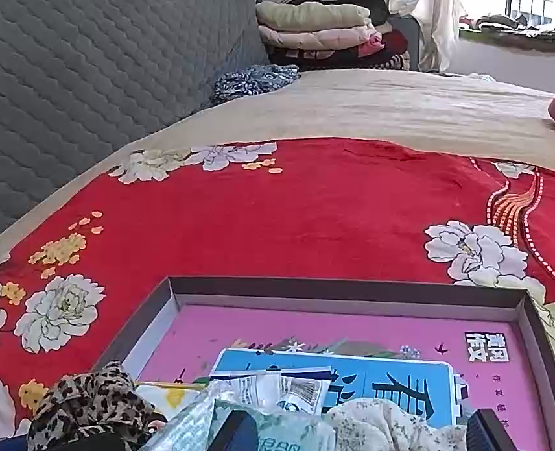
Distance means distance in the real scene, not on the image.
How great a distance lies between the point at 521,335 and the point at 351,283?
0.452 feet

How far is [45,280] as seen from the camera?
1.317 ft

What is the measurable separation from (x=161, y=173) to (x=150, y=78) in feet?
1.782

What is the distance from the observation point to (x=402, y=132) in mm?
740

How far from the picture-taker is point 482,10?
2636 millimetres

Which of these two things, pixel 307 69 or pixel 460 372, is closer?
pixel 460 372

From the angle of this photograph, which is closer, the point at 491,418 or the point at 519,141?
the point at 491,418

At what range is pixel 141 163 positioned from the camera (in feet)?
2.152

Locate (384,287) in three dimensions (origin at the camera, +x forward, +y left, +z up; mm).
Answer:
(292, -81, -46)

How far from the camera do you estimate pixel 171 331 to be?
1.046 ft

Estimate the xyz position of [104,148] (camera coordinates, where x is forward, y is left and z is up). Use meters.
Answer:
(0.863, 0.407, 0.194)

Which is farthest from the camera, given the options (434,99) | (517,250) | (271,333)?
(434,99)

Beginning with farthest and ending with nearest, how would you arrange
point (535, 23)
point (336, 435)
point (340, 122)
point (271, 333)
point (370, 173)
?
1. point (535, 23)
2. point (340, 122)
3. point (370, 173)
4. point (271, 333)
5. point (336, 435)

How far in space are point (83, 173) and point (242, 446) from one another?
79.4 cm

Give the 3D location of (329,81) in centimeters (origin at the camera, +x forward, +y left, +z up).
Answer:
(136.8, -16.3, 52.4)

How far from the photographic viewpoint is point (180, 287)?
1.130 feet

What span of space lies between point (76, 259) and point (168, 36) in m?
0.901

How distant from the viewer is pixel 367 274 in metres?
0.347

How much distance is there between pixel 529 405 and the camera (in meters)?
0.193

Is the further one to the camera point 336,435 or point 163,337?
point 163,337

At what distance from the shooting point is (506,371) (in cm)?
22.2

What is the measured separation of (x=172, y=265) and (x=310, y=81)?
46.40 inches

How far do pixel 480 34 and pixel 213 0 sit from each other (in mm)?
1884
